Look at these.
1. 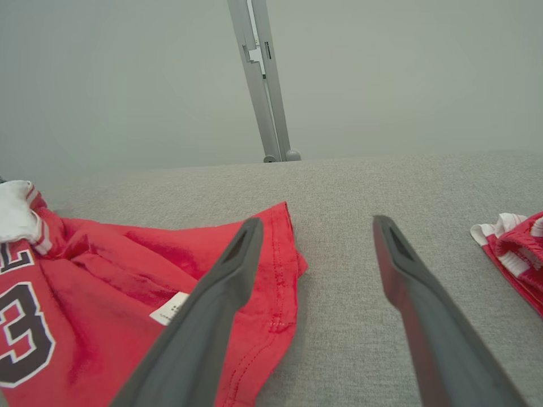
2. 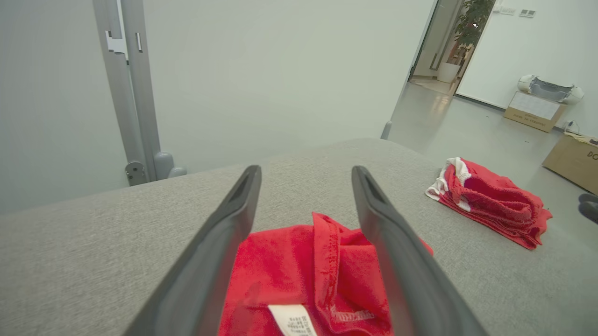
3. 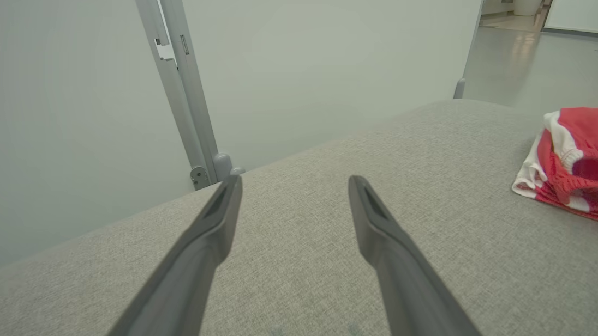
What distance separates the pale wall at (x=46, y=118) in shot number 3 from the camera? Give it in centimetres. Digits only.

40.9

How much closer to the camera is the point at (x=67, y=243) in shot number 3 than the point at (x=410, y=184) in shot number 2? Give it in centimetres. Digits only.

9.5

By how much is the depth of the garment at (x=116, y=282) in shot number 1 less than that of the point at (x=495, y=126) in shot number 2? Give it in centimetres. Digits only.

253.4

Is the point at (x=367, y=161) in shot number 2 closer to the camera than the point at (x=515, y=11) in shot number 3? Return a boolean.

True

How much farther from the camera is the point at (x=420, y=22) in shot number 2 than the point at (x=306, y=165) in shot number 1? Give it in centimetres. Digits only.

47.6

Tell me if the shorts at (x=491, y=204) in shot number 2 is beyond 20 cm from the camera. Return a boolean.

True

